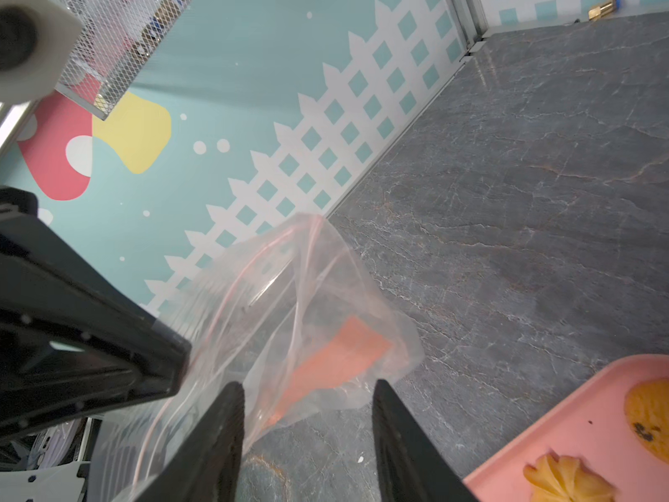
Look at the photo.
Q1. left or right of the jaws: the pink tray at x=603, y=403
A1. right

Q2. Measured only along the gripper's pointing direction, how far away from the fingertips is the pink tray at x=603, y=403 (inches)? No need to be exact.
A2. Approx. 2 inches.

